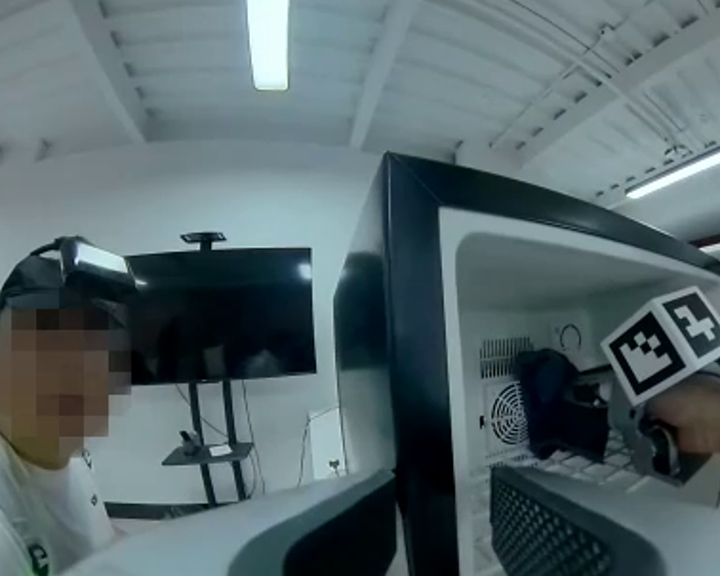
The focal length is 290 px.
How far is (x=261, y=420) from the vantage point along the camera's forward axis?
1.78 meters

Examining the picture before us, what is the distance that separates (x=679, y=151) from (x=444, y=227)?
9.191 feet

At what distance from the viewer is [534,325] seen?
0.34 meters

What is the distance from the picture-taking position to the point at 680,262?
0.478 ft

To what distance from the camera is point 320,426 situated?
149.4 cm

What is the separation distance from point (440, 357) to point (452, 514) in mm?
64

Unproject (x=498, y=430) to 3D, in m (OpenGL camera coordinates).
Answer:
(0.163, -0.175, -0.297)

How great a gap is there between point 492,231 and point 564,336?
344mm

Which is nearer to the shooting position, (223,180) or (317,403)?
(317,403)

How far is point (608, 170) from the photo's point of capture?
227.7 centimetres

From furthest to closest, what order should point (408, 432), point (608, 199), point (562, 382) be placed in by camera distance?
point (608, 199)
point (562, 382)
point (408, 432)

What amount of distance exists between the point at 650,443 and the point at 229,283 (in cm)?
177.5

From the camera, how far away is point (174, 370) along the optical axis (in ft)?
4.92

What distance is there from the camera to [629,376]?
0.504 feet

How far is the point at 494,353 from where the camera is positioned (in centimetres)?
32.6

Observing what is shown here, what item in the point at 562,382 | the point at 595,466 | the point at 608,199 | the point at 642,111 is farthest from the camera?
the point at 608,199

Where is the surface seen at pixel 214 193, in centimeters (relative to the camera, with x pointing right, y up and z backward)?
(-110.1, 70.5, -214.4)

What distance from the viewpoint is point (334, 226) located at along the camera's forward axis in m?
2.21

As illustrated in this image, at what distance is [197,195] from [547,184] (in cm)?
323.2

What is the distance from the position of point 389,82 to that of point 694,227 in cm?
394.9

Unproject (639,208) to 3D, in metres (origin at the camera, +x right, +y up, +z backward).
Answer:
(3.366, 1.147, -2.499)

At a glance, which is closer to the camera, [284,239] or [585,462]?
[585,462]
